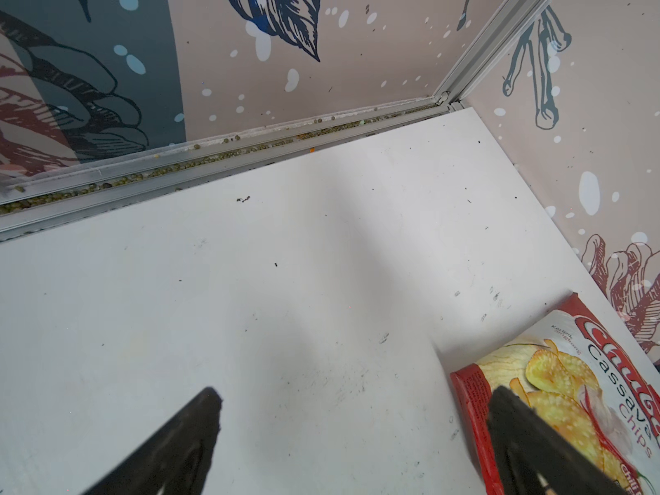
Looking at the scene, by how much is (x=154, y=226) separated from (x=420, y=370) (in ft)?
0.808

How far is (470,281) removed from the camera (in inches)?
12.26

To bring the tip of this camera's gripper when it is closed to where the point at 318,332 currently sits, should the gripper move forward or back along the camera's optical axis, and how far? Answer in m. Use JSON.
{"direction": "forward", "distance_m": 0.136}

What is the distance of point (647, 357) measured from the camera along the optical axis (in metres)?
0.384

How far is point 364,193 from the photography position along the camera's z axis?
11.88 inches

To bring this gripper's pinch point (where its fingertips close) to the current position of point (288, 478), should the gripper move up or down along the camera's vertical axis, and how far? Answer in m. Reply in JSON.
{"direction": "down", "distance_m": 0.094}

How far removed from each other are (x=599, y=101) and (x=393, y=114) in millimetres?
293

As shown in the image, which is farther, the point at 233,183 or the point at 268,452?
the point at 233,183

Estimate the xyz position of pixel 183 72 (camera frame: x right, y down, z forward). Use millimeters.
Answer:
(-120, -135, 237)

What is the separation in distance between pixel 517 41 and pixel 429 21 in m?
0.188

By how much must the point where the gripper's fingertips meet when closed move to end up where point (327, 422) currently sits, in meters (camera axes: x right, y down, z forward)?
(-0.008, 0.072, 0.115)

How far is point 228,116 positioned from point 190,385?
0.241 metres

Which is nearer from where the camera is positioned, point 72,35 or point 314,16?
point 72,35

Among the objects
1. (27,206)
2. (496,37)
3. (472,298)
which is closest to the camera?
(27,206)

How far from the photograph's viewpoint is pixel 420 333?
10.40 inches

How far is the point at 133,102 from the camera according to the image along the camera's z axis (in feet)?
0.781

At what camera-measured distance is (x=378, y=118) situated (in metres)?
0.429

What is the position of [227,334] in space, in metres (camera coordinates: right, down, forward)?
(-0.073, 0.058, 0.209)

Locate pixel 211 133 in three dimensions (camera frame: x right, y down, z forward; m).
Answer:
(-0.127, -0.115, 0.311)

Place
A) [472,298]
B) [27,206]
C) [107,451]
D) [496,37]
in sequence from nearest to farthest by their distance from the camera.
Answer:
[107,451] → [27,206] → [472,298] → [496,37]

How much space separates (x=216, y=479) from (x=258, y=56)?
12.14 inches

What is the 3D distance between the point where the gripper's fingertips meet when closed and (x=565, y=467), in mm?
58

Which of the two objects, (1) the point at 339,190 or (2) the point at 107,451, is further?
(1) the point at 339,190

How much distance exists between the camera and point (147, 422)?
0.178 meters

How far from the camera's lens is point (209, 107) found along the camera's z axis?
28.1 centimetres

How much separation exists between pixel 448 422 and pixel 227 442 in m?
0.181

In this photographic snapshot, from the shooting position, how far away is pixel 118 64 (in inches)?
8.20
